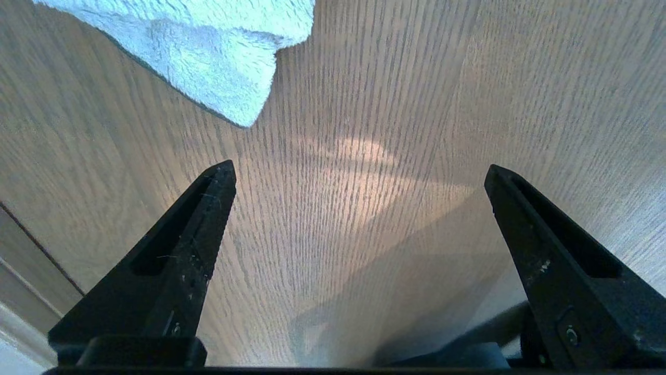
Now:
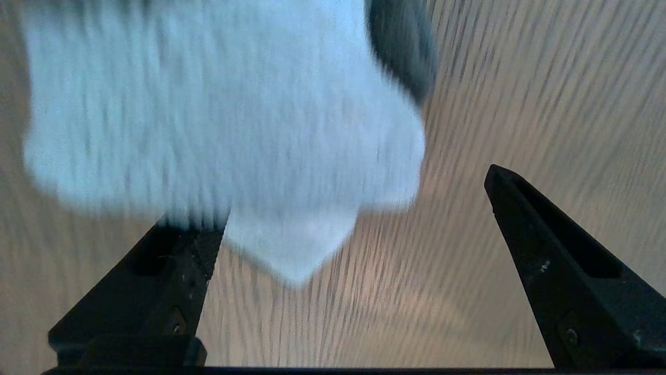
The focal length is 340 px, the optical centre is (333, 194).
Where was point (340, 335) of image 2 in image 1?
[297, 183]
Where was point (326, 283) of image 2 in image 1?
[276, 137]
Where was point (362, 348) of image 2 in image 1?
[318, 194]
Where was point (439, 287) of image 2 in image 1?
[366, 131]
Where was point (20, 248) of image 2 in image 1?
[29, 132]
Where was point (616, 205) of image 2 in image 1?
[488, 39]
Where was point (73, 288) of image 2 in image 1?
[79, 164]
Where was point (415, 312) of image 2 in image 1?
[351, 156]
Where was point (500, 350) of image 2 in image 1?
[426, 184]
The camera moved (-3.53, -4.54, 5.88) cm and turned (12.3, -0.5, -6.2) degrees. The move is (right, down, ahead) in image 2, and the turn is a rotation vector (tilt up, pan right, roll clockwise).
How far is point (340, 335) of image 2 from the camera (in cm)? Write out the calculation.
In image 1: (297, 183)
Lens distortion: small
With the camera's turn undone = (297, 183) rotated by (-12.3, 0.5, 6.2) degrees = (297, 253)
Parallax in y = 253 − 335 = -82 px
Pixels from centre = 253 − 194 = 59 px
Depth = (focal length × move down − pixels from centre × move ahead) / parallax = (340 × (-4.54) − 59 × 5.88) / (-82) = (-1543.6 − 346.92) / (-82) = -1890.52 / (-82) = 23.1 cm
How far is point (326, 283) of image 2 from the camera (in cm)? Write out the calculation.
In image 1: (276, 137)
Lens distortion: small
With the camera's turn undone = (276, 137) rotated by (-12.3, 0.5, 6.2) degrees = (282, 205)
Parallax in y = 205 − 283 = -78 px
Pixels from centre = 205 − 194 = 11 px
Depth = (focal length × move down − pixels from centre × move ahead) / parallax = (340 × (-4.54) − 11 × 5.88) / (-78) = (-1543.6 − 64.68) / (-78) = -1608.28 / (-78) = 20.6 cm
